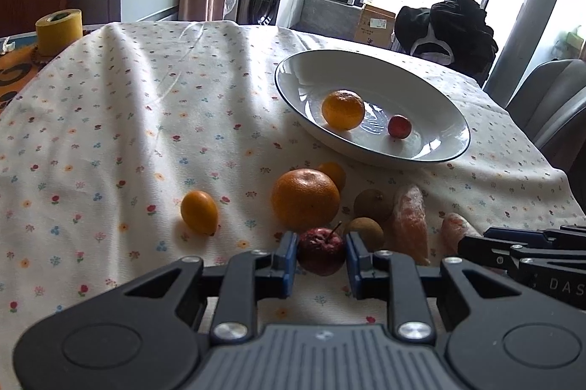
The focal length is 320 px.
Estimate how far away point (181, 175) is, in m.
0.218
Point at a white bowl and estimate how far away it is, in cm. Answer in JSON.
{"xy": [391, 91], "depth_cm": 37.3}
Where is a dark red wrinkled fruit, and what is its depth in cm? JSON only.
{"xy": [321, 255], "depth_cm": 13.0}
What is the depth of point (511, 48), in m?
1.119
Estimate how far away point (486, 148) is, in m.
0.362
